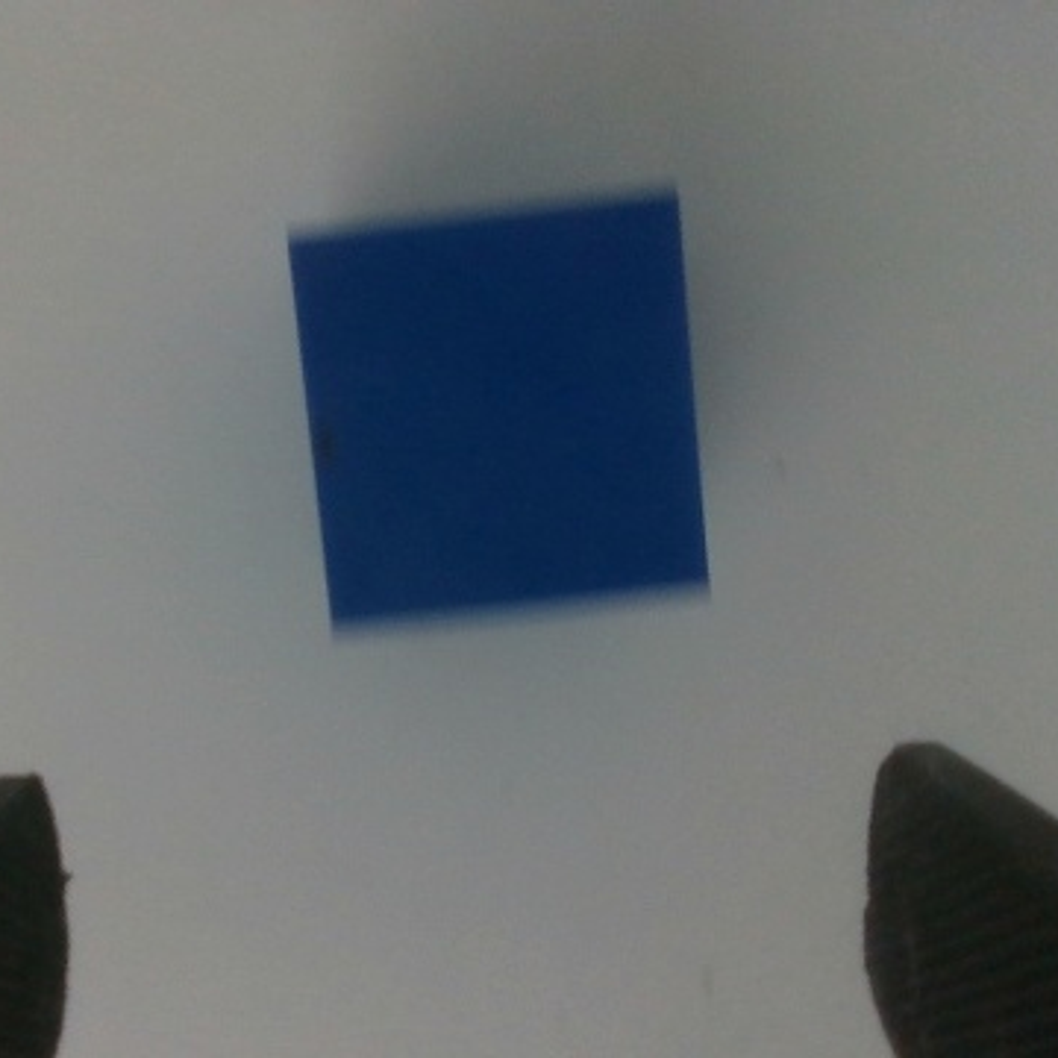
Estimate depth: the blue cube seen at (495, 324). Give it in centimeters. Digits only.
16.9
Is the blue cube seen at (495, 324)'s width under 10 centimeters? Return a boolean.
true
